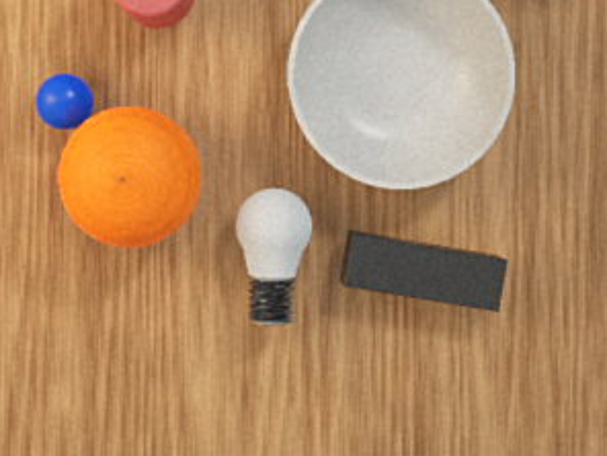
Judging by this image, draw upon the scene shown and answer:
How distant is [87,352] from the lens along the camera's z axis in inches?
21.76

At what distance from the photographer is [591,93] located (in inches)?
22.00

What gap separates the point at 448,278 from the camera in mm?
536

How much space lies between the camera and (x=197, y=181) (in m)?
0.504

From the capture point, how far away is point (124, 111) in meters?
0.492

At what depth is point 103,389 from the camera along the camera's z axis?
55.5 centimetres

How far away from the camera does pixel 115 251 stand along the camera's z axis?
0.548 metres

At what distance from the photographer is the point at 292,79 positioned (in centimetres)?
50.4
